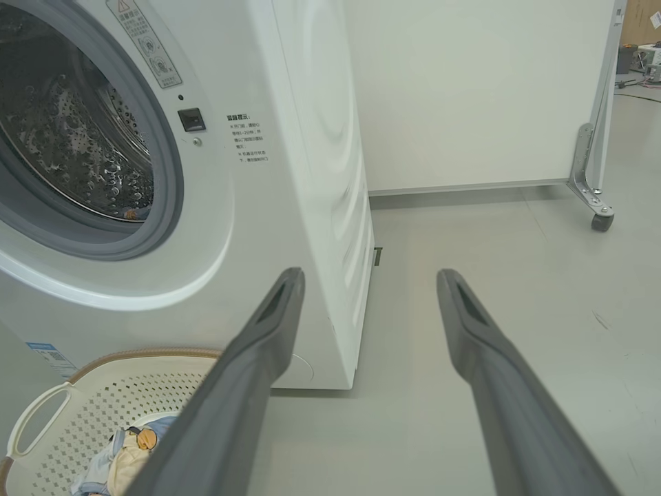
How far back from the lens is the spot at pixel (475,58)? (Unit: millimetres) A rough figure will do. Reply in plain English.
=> Looking through the camera, the spot at pixel (475,58) is about 759 mm away.
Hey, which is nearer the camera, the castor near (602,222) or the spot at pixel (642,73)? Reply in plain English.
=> Comparing the castor near (602,222) with the spot at pixel (642,73), the nearer to the camera is the castor near (602,222).
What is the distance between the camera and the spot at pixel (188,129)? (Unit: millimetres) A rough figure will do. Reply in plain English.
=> From the viewpoint of this photo, the spot at pixel (188,129) is 338 mm away.
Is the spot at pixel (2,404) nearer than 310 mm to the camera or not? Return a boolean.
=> false
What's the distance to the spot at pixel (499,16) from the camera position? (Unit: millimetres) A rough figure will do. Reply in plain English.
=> The camera sees the spot at pixel (499,16) at a depth of 707 mm.
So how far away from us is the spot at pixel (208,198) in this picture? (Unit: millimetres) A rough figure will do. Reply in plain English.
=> Looking through the camera, the spot at pixel (208,198) is about 382 mm away.
